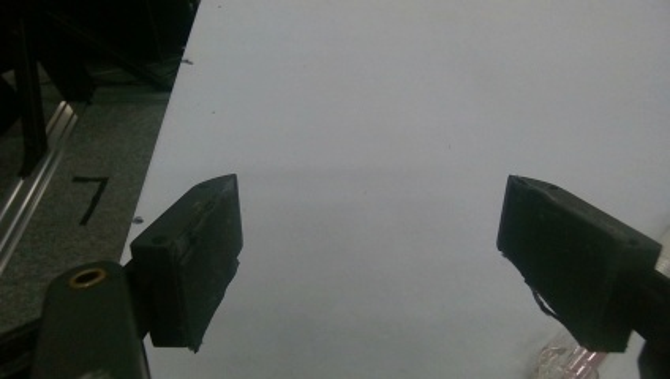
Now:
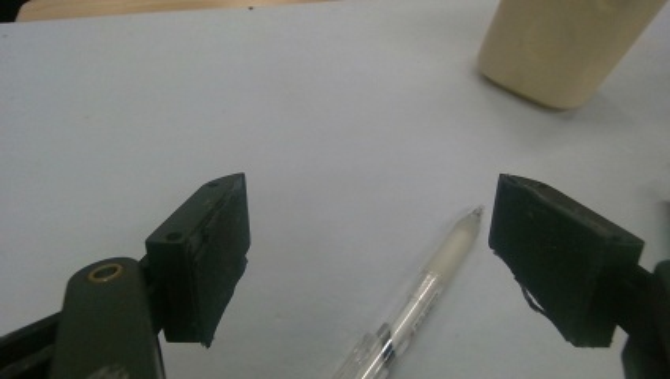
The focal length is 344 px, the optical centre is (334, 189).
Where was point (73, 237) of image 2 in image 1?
[314, 163]
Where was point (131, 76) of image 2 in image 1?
[337, 39]
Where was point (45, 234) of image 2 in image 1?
[291, 156]
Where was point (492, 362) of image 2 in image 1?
out of view
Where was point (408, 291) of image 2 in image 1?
hidden
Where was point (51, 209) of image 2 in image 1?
[292, 137]
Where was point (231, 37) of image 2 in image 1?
[417, 15]
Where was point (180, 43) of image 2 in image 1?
[373, 15]
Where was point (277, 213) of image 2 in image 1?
[486, 177]
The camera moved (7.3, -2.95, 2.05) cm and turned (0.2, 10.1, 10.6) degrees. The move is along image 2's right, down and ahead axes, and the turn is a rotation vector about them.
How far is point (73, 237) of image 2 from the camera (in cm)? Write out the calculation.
In image 1: (314, 163)
Lens distortion: small
Corrected for the turn = (314, 163) rotated by (-0.2, -10.1, -10.6) degrees = (248, 173)
Shift in x = 248 - 73 = 175 px
Pixels from centre = 248 - 334 = -86 px
Depth = (focal length * move right - pixels from centre * move ahead) / shift = (344 * 7.3 - (-86) * 2.05) / 175 = (2511.2 - (-176.3)) / 175 = 2687.5 / 175 = 15.4 cm
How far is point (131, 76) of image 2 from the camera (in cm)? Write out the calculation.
In image 1: (337, 39)
Lens distortion: small
Corrected for the turn = (337, 39) rotated by (-0.2, -10.1, -10.6) degrees = (248, 45)
Shift in x = 248 - 131 = 117 px
Pixels from centre = 248 - 334 = -86 px
Depth = (focal length * move right - pixels from centre * move ahead) / shift = (344 * 7.3 - (-86) * 2.05) / 117 = (2511.2 - (-176.3)) / 117 = 2687.5 / 117 = 23.0 cm
